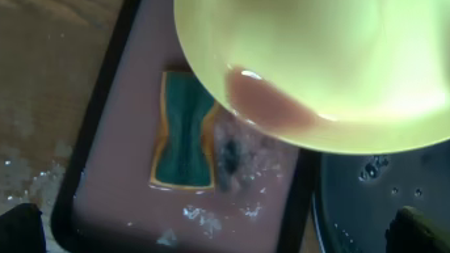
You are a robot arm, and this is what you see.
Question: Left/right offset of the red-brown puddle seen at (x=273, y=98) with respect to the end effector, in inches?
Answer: 1.2 inches right

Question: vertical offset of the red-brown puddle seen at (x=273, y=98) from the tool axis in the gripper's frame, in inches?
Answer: 1.7 inches down

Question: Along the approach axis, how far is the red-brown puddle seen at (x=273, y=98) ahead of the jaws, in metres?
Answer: Roughly 0.137 metres

